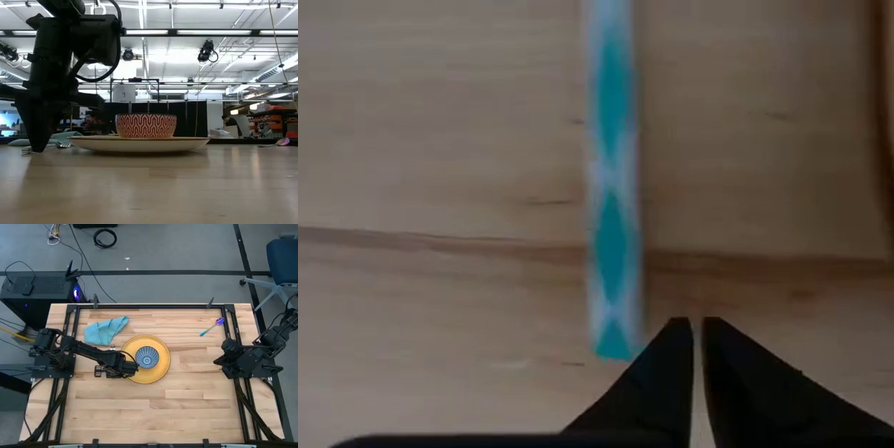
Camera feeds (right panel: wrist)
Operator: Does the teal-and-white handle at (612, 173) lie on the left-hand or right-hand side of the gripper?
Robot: left
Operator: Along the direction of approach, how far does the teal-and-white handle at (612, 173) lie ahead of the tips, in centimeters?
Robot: 0.9
